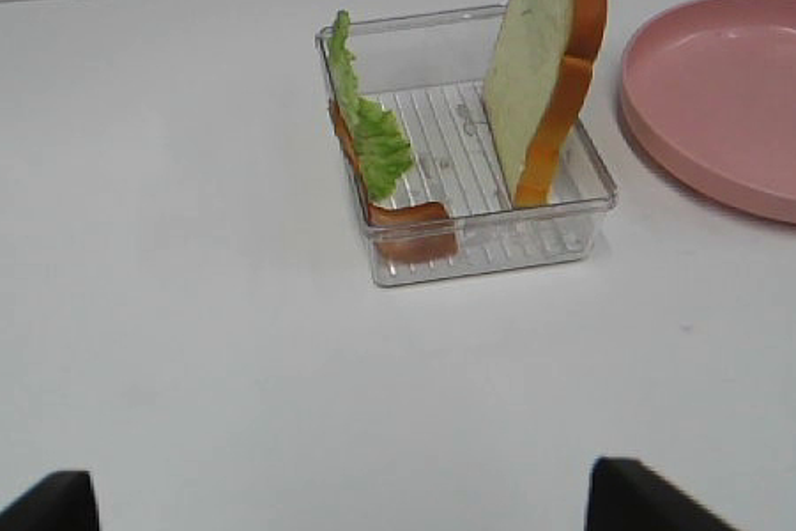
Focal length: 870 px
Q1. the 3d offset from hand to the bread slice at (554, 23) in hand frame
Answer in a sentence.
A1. Travel 0.117m to the right, 0.043m up and 0.367m forward.

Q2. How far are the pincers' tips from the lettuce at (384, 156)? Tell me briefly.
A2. Around 0.414m, I'd say.

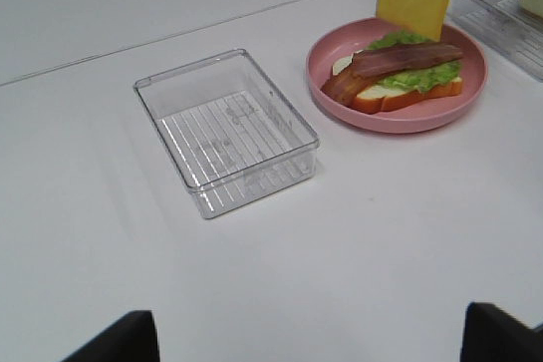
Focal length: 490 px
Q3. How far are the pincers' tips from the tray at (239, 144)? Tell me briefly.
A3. Around 0.437m, I'd say.

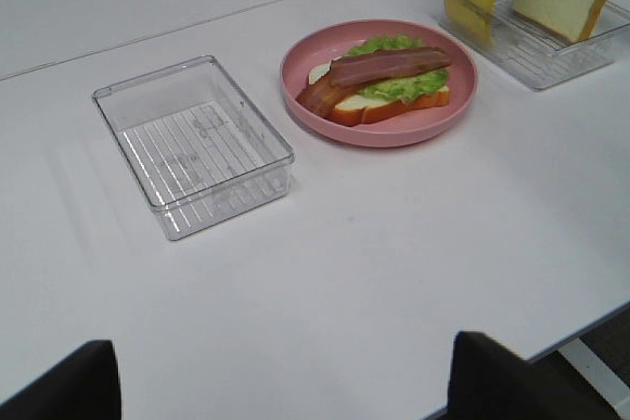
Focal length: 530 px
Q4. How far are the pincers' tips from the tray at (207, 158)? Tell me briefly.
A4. Around 0.437m, I'd say.

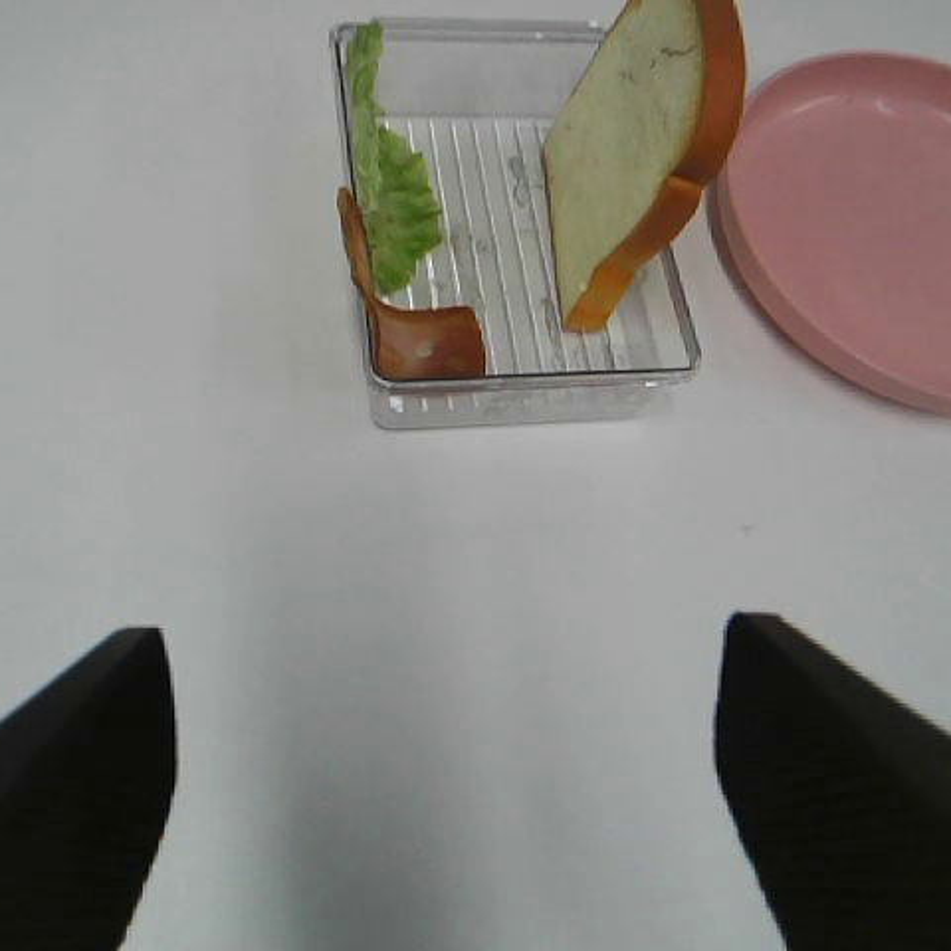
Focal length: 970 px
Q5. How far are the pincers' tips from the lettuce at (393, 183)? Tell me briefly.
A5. Around 0.371m, I'd say.

